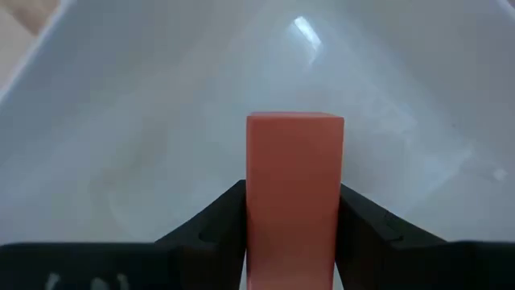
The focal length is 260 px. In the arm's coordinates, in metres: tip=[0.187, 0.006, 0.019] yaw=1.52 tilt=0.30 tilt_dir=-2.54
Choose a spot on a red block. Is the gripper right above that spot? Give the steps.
Red block: pixel (294, 177)
Spot straight below the gripper: (286, 191)
Gap right in the image ≈ 0.004 m
Gap up in the image ≈ 0.013 m
Image right, in the arm's axes = (cos(yaw), sin(yaw)) = (cos(1.52), sin(1.52)) = (0.051, 0.999)
Image up, in the arm's axes = (-sin(yaw), cos(yaw)) = (-0.999, 0.051)
Move = gap right · image right + gap up · image up = 0.004 · (0.051, 0.999) + 0.013 · (-0.999, 0.051) = (-0.013, 0.005) m
New position = tip + move = (0.187, 0.006) + (-0.013, 0.005) = (0.174, 0.011) m
Length of the move = √((-0.013)² + 0.005²) = 0.014 m
Lined up (within 0.02 m)? 0.014 < 0.02, so yes
